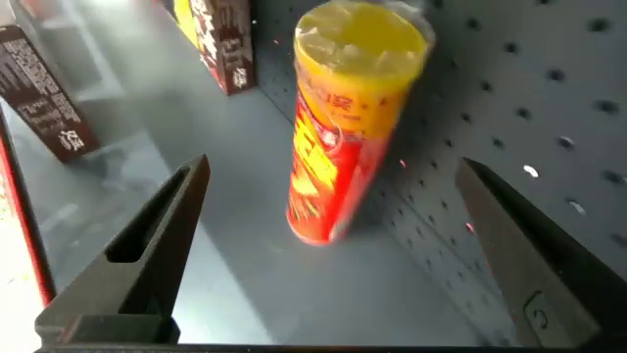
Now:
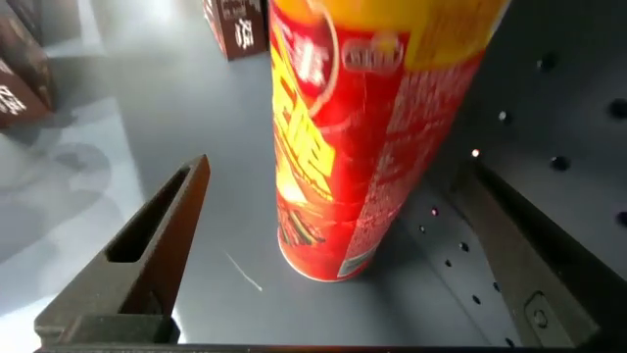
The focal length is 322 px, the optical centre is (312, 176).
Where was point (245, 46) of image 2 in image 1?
[240, 85]
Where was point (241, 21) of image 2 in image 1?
[238, 69]
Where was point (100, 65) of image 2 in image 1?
[125, 104]
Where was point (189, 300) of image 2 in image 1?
[237, 266]
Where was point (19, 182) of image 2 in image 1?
[89, 202]
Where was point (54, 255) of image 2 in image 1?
hidden
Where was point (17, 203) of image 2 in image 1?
[93, 216]
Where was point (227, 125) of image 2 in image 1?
[236, 145]
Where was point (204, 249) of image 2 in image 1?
[239, 233]
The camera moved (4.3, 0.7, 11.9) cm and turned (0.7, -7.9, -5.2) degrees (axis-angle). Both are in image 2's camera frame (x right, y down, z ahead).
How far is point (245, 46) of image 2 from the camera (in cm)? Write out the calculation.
Match in image 1: (240, 85)
Lens distortion: small
Corrected for the turn = (240, 85) rotated by (-0.7, 7.9, 5.2) degrees = (294, 87)
Parallax in x = 294 - 245 = 49 px
Pixels from centre = 294 - 312 = -18 px
Depth = (focal length × move right - pixels from centre × move ahead) / parallax = (322 × 4.3 - (-18) × 11.9) / 49 = (1384.6 - (-214.2)) / 49 = 1598.8 / 49 = 32.6 cm
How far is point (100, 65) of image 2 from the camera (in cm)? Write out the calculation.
Match in image 1: (125, 104)
Lens distortion: small
Corrected for the turn = (125, 104) rotated by (-0.7, 7.9, 5.2) degrees = (187, 99)
Parallax in x = 187 - 100 = 87 px
Pixels from centre = 187 - 312 = -125 px
Depth = (focal length × move right - pixels from centre × move ahead) / parallax = (322 × 4.3 - (-125) × 11.9) / 87 = (1384.6 - (-1487.5)) / 87 = 2872.1 / 87 = 33.0 cm
